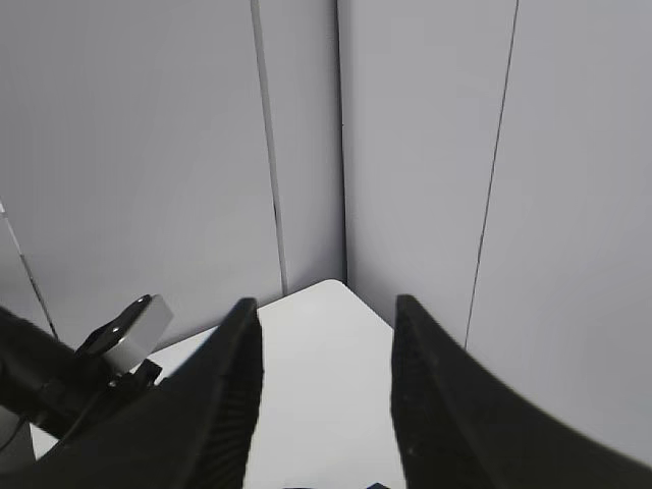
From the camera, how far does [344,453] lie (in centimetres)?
72.2

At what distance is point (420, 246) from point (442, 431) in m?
0.750

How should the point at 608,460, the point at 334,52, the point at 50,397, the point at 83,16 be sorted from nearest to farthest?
the point at 608,460
the point at 50,397
the point at 83,16
the point at 334,52

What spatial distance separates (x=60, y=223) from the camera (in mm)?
707

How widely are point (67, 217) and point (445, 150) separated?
53.5cm

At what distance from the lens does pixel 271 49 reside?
77.9cm

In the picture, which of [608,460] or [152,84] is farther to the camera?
[152,84]

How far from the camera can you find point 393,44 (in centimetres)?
70.9

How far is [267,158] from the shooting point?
0.859 metres

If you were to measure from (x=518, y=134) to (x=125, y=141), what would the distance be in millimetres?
520

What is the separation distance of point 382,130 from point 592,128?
0.365 metres

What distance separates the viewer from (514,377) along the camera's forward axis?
2.347 ft

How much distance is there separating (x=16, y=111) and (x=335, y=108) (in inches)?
19.29

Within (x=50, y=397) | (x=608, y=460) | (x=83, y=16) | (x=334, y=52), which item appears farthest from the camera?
(x=334, y=52)

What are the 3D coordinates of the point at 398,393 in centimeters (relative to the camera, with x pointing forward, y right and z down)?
(11.1, 1.6, 3.7)

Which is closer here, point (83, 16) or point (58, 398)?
point (58, 398)

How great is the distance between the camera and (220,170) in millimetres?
816

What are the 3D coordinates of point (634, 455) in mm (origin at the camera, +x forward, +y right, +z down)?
(572, 349, 262)

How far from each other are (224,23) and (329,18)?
186 millimetres

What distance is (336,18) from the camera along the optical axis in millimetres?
821

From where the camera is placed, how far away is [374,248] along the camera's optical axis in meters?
0.961

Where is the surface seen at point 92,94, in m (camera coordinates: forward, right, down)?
(0.660, -0.309, -0.172)

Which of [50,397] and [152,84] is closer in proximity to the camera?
[50,397]
